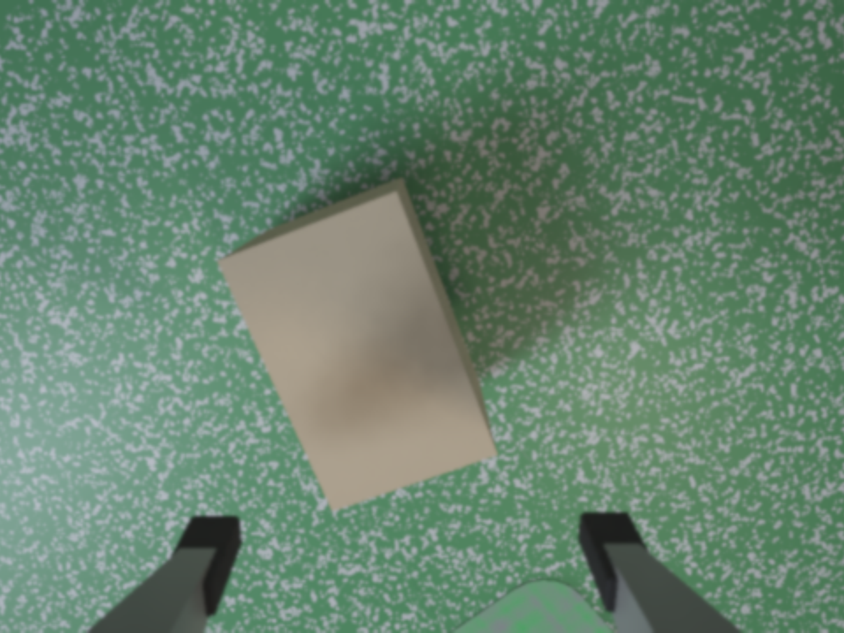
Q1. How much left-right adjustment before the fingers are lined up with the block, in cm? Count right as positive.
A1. -1.1

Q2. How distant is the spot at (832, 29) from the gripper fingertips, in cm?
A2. 18.1

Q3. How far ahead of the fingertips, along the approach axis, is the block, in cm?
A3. 2.9

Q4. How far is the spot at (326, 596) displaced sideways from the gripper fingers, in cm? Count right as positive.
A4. -3.0

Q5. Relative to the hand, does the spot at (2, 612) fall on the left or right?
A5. left

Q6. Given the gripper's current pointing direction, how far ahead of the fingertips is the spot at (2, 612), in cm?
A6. 7.7

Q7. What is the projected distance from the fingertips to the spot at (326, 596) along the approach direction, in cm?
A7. 7.6

